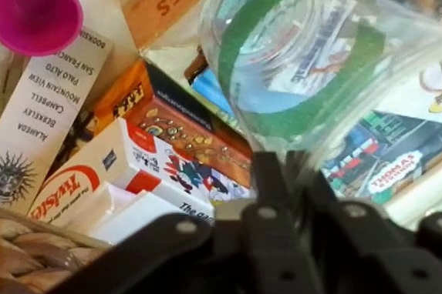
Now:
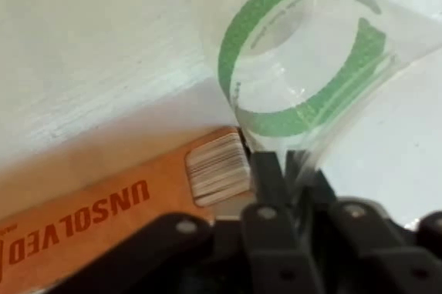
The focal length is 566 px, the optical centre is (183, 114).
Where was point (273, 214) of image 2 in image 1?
on the gripper
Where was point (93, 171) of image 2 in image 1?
out of view
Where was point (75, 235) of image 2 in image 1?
out of view
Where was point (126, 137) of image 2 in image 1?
out of view
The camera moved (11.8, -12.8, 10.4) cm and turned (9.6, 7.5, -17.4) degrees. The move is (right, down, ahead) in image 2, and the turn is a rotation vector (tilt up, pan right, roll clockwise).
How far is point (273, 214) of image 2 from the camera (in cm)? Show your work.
Same point in image 1: it moves with the camera, so can't triangulate
Estimated depth ≈ 12.7 cm
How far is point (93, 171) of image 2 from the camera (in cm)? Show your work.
Same point in image 1: out of view, so can't triangulate
Estimated depth ≈ 28.6 cm
